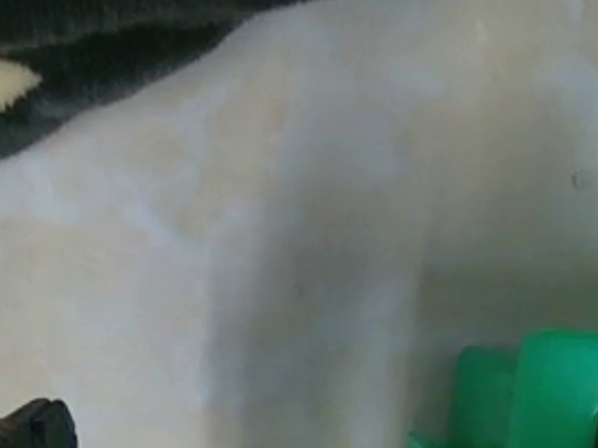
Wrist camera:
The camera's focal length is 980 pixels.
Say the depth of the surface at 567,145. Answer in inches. 8.1 inches
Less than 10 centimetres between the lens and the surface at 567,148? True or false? false
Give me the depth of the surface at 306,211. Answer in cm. 20.3 centimetres
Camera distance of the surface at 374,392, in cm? 20.3 centimetres
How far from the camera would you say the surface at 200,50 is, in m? 0.184 metres
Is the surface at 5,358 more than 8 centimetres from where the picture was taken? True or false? true
